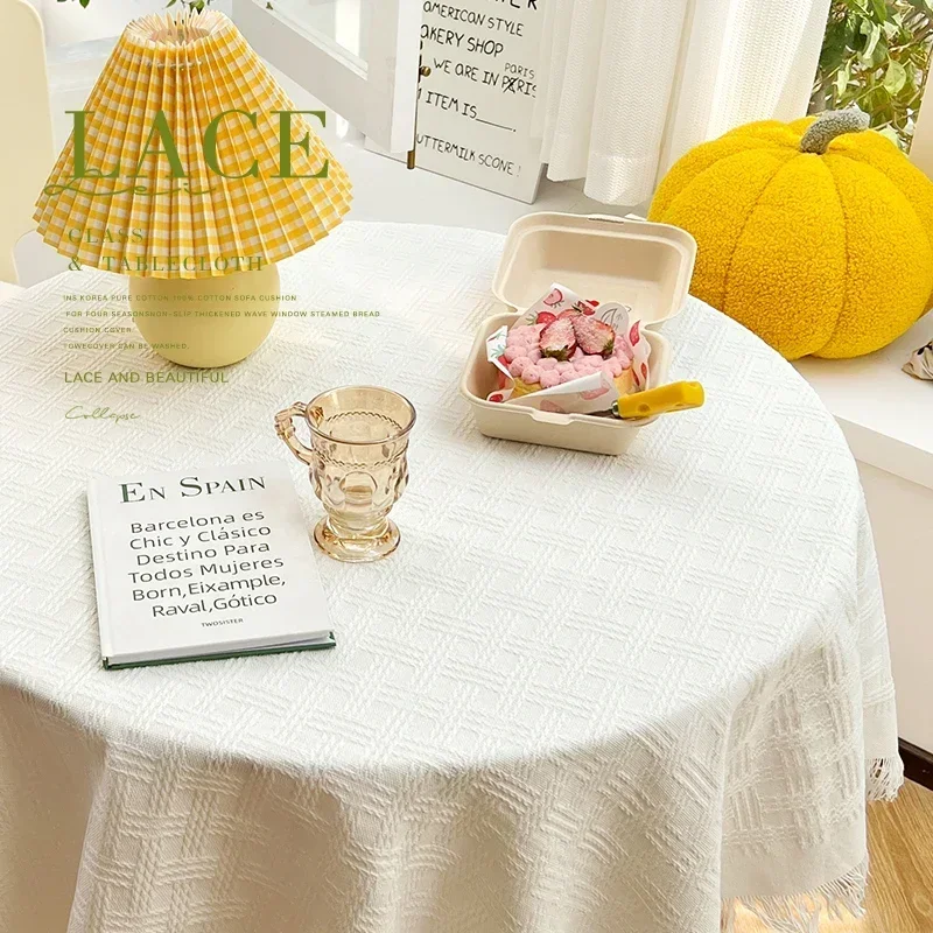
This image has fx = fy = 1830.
Prompt: Next, the distance between the pink dessert at (560, 370) and the white book at (204, 567). In feet, please. Round it. Leave out the unit.
Response: 1

Prompt: With the gripper opened to 0.4 ft, will the white book fit between the fingers? True or false?
Response: false

